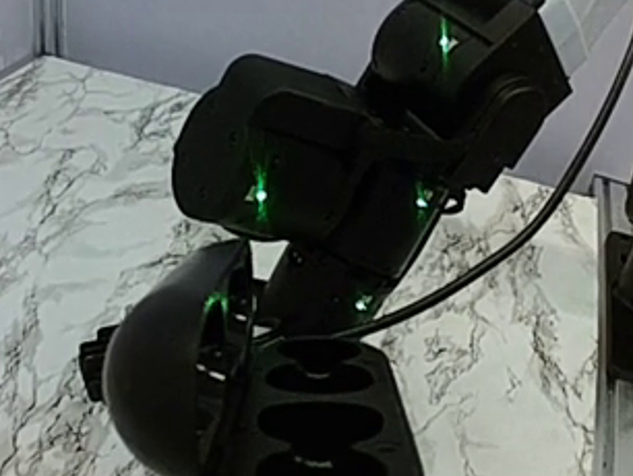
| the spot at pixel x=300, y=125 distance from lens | 268 mm |
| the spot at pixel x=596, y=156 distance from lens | 746 mm |
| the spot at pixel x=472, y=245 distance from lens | 627 mm |
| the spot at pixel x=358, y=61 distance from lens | 777 mm |
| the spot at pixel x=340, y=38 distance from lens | 767 mm |
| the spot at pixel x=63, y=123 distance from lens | 715 mm |
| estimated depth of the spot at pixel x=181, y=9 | 815 mm |
